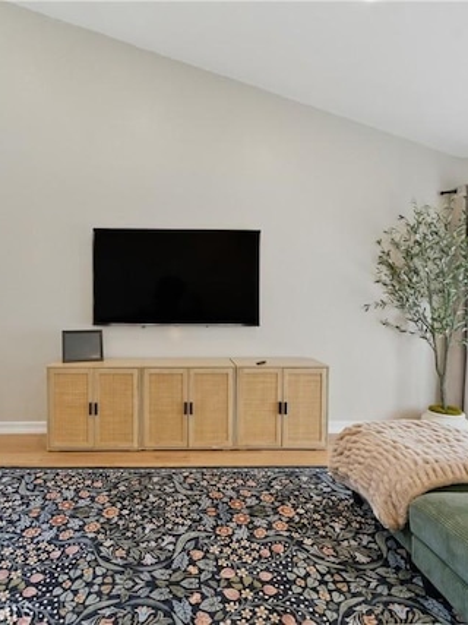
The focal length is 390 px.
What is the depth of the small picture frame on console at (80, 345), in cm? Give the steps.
Edge pixels: (61, 345), (103, 345)
True span ≈ 36.8 cm
Apparent span = 103 − 61 = 42 px
Distance = focal length × true span ÷ apparent span = 390 × 36.8 ÷ 42 = 341.7 cm
